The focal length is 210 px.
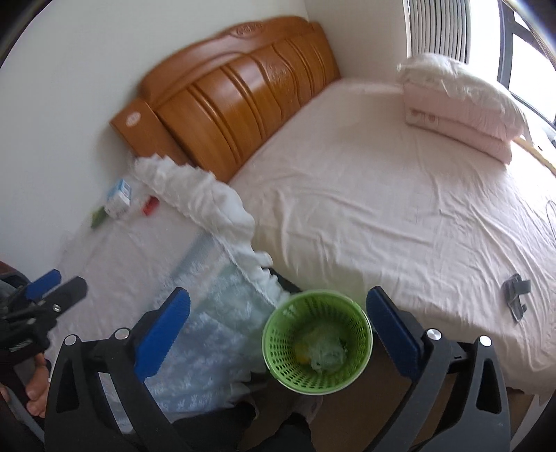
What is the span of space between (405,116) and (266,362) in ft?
3.829

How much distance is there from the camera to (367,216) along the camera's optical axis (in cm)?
62.8

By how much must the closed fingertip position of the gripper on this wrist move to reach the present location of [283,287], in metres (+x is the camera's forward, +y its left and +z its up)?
(0.530, -0.016, -0.148)

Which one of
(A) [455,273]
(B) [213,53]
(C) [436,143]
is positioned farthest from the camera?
(C) [436,143]

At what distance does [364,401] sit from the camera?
2.241ft

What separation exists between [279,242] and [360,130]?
666 mm

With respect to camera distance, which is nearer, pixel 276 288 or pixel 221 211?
pixel 221 211

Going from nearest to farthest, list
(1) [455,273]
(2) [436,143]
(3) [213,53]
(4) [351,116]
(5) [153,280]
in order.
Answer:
(5) [153,280]
(1) [455,273]
(3) [213,53]
(2) [436,143]
(4) [351,116]

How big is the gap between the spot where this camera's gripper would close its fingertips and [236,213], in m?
0.249

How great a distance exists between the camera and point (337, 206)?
67.6cm

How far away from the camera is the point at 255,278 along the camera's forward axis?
0.463 meters

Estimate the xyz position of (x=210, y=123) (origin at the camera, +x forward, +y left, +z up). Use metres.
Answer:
(0.713, 0.252, 0.396)

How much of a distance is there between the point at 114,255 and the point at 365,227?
674 millimetres

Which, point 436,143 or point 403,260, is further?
point 436,143

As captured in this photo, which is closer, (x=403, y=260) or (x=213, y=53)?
(x=403, y=260)

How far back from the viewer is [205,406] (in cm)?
46.4

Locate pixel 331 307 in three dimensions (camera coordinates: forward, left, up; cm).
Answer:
(57.8, -15.7, -22.7)

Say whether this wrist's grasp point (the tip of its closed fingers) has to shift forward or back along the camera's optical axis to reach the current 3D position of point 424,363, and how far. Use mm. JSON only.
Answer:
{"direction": "back", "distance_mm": 76}

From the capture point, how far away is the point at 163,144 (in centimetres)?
63.4

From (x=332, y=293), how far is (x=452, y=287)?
355 millimetres

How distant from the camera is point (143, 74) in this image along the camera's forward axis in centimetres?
52.5

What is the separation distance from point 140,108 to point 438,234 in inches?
41.08

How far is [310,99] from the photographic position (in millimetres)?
1121

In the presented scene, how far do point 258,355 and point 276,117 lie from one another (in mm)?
1026

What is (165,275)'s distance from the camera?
0.313 meters

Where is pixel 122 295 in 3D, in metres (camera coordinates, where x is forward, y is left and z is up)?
(0.310, 0.290, -0.124)

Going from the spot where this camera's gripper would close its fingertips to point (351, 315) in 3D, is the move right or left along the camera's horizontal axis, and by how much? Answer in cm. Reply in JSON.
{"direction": "right", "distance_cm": 19.8}
